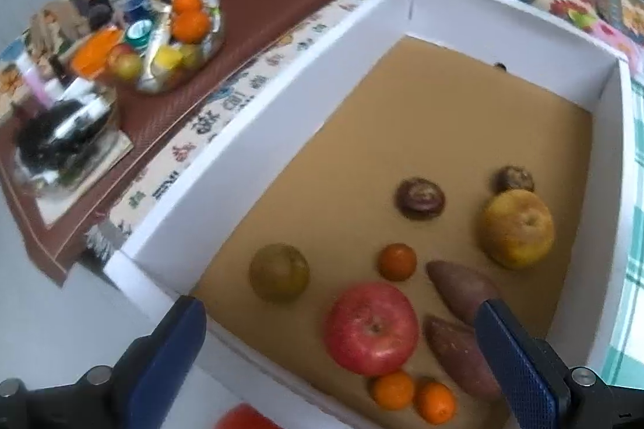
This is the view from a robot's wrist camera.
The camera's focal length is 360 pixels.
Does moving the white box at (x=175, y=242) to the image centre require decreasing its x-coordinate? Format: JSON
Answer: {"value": "no"}
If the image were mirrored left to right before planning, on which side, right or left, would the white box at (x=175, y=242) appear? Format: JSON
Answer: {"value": "right"}
